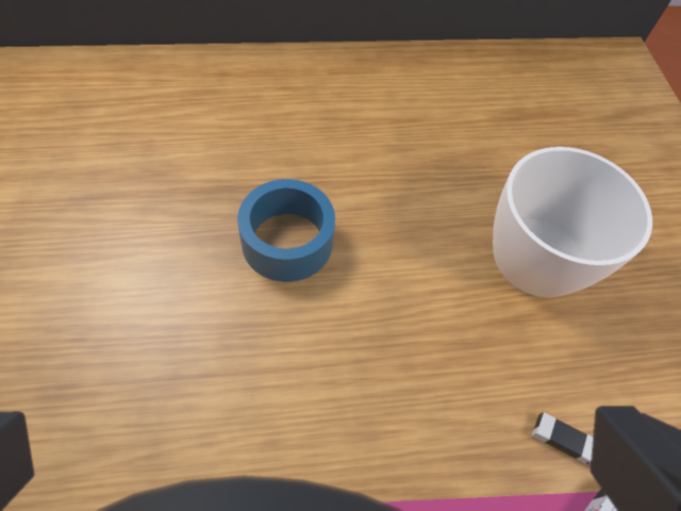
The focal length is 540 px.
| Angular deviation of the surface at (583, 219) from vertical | 15 degrees |
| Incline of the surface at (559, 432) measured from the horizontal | 0 degrees |
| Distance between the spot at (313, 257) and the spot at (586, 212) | 0.309 m |
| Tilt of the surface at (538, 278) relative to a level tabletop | 80 degrees |
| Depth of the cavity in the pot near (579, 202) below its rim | 0.099 m |
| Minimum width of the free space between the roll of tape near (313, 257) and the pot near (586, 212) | 0.166 m |
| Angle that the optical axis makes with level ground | 59 degrees |
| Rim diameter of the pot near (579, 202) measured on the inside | 0.132 m |
